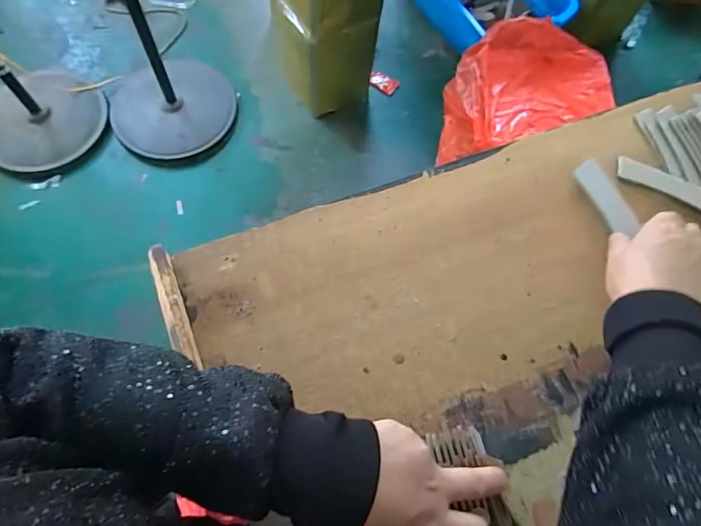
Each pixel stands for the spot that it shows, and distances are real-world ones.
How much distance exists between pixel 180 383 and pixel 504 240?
0.327 meters

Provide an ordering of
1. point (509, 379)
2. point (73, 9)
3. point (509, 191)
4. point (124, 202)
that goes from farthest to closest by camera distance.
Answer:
1. point (73, 9)
2. point (124, 202)
3. point (509, 191)
4. point (509, 379)

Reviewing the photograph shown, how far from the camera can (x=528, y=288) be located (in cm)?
45.5

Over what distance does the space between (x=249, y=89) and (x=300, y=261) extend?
1281 millimetres

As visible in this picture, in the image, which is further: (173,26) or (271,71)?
(173,26)

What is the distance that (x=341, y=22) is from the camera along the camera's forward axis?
1.294 m

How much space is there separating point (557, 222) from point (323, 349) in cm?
26.8

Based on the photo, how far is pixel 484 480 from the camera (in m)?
0.332

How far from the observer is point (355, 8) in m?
1.261

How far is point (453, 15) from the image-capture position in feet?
5.422

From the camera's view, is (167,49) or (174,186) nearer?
(174,186)

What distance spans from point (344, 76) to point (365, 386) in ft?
4.038

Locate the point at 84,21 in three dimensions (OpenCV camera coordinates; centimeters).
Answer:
(-93.8, -85.1, 163.8)

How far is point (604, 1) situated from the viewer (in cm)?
154.4

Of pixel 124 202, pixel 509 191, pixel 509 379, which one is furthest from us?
pixel 124 202

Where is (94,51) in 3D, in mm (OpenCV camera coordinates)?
(-891, -735, 1614)

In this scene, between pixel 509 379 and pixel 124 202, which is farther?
pixel 124 202

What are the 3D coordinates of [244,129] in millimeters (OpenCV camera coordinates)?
(-343, -433, 1524)

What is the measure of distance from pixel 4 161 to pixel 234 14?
901 millimetres

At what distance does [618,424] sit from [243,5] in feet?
5.915

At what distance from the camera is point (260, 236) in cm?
44.9

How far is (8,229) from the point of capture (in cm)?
136.9

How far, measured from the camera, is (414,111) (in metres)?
1.616
